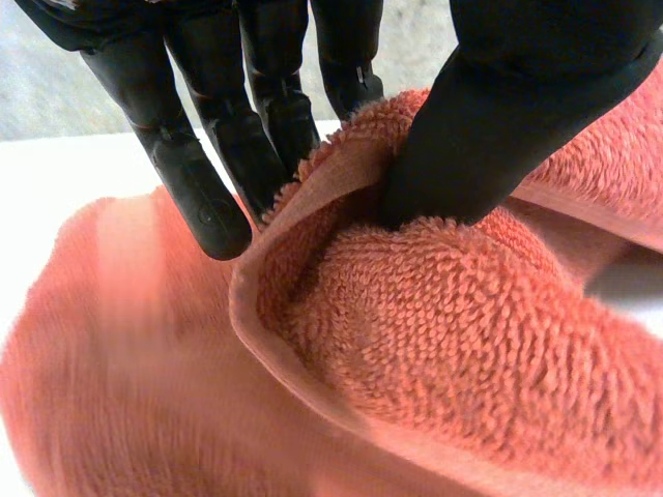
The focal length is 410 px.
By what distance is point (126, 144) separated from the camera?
0.527 m

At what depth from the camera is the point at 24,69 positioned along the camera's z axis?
513 millimetres

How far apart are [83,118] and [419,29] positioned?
510 mm

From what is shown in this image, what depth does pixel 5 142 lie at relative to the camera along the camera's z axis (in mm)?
536

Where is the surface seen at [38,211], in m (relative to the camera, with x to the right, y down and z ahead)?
(-0.261, -0.036, 0.358)

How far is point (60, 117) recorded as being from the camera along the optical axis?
547mm

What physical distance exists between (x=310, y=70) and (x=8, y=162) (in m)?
0.406

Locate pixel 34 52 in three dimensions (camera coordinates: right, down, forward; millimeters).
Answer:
(-375, -252, 508)

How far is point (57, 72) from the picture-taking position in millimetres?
524

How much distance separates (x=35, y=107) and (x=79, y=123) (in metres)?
0.051

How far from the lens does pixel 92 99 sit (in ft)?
1.798

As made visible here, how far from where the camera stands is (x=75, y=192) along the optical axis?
1.288 feet

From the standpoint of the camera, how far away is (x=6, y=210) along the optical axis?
0.354 meters

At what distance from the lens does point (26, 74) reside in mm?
516

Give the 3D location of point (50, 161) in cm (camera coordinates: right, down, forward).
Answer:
(-32.5, -10.5, 46.4)
